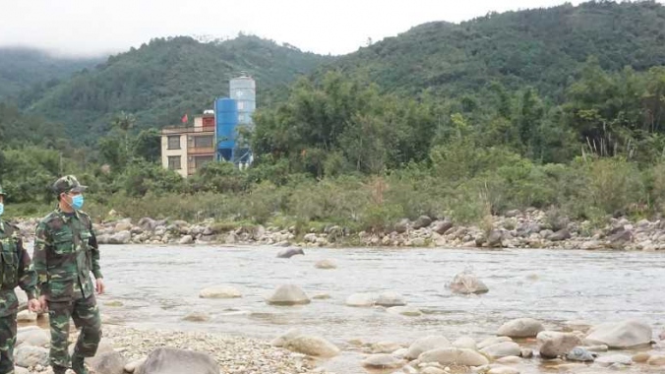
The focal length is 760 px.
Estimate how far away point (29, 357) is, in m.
7.430
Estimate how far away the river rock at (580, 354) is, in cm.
828.1
